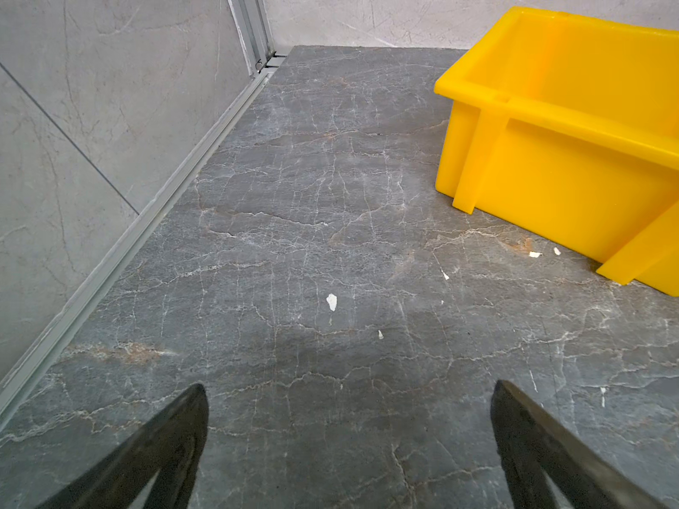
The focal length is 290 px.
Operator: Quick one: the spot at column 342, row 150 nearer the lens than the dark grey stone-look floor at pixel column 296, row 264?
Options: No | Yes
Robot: No
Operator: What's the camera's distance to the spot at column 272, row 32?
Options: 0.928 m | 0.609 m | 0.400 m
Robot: 0.400 m
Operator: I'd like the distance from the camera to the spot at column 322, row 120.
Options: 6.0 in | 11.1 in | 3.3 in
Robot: 11.1 in
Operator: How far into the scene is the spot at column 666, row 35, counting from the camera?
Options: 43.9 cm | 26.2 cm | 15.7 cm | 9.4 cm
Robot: 15.7 cm
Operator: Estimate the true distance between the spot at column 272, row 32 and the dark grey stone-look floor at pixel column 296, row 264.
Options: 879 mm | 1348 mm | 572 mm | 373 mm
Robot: 373 mm
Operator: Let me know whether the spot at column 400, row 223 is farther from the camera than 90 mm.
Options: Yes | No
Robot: Yes
